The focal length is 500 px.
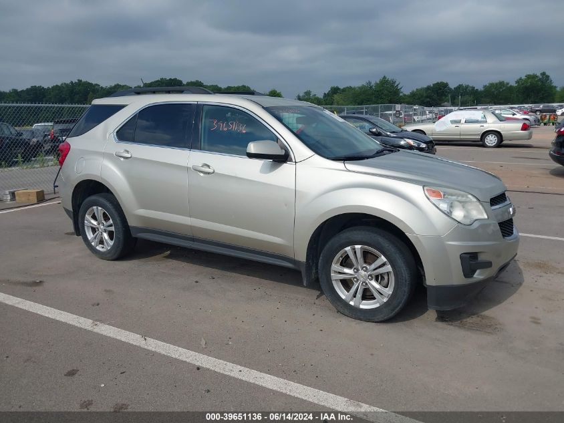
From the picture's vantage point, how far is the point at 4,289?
5068mm

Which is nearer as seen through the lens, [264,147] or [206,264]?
[264,147]

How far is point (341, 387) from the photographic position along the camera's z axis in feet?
10.9

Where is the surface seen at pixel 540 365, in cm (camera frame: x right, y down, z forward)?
(183, 109, 357)

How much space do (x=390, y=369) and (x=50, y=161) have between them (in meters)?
12.9

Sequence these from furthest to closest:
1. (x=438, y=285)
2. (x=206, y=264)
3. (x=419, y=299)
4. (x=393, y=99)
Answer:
1. (x=393, y=99)
2. (x=206, y=264)
3. (x=419, y=299)
4. (x=438, y=285)

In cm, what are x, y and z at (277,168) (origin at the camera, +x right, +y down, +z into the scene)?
(-4, -39, 455)

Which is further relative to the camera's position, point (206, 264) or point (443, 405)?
point (206, 264)

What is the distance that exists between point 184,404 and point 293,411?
68 centimetres

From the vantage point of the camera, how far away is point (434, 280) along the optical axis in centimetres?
394

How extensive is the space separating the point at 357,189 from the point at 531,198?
21.8 ft

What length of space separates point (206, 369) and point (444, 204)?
86.0 inches

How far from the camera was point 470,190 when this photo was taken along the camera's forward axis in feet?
13.3

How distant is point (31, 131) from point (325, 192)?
12.9 metres

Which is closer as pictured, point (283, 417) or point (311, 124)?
point (283, 417)

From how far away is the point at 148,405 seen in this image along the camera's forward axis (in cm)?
313

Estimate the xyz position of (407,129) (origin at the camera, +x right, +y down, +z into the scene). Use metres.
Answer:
(5.48, -3.58, 21.87)

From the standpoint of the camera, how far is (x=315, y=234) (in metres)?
4.41

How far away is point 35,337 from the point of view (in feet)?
13.2

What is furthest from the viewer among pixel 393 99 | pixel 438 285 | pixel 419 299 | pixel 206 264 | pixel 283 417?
pixel 393 99

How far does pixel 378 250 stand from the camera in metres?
4.09

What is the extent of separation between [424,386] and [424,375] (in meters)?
0.14

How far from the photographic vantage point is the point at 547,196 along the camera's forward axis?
954 centimetres
